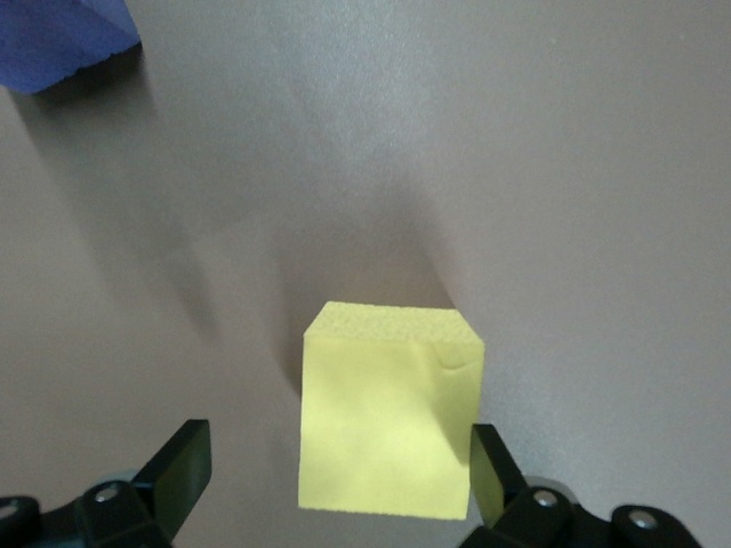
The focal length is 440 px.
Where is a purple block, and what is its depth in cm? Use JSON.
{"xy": [51, 39], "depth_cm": 16.9}
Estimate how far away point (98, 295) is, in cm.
20.9
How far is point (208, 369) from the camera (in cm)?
21.2
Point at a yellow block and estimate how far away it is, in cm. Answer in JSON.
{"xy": [392, 377], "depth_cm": 14.6}
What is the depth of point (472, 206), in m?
0.197
